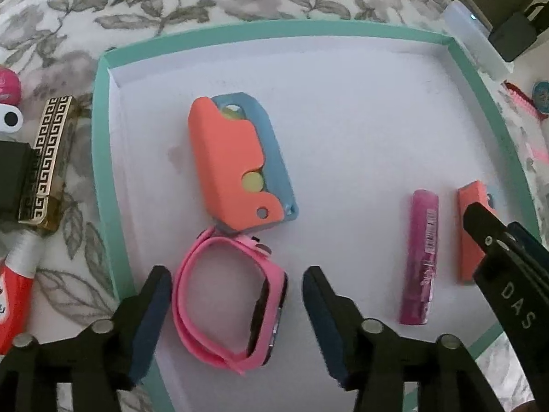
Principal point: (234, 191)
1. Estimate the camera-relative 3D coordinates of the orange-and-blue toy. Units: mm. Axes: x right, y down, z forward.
2, -16, 127
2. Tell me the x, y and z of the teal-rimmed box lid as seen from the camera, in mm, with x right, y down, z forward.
-64, -29, 128
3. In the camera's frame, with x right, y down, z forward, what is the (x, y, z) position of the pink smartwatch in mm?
-1, 49, 131
